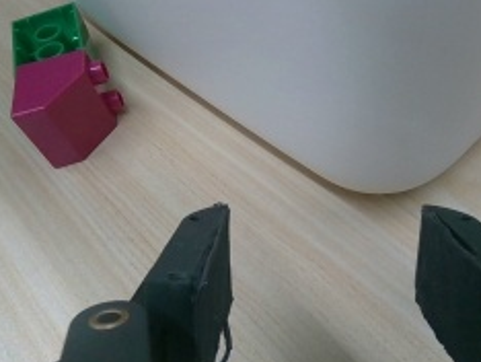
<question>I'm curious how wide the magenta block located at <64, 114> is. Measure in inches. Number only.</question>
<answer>1.6</answer>
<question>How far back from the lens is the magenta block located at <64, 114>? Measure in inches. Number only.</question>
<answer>6.9</answer>
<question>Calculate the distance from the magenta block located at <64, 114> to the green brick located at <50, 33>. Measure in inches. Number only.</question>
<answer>2.6</answer>
